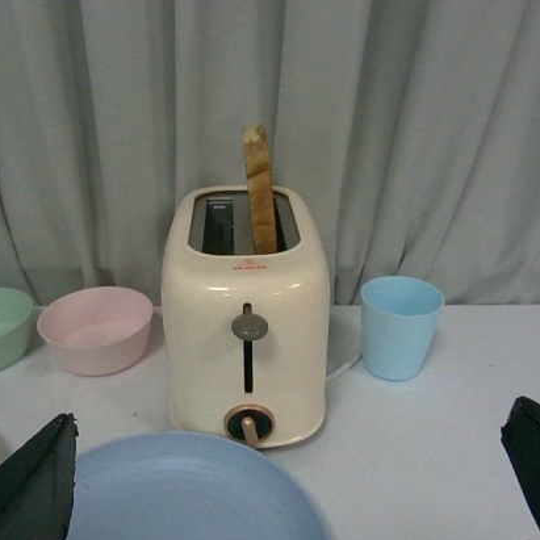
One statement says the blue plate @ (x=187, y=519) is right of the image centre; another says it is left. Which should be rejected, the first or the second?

the first

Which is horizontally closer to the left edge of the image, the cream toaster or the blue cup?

the cream toaster

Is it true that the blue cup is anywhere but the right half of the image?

no

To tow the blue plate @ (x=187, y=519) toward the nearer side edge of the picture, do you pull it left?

yes

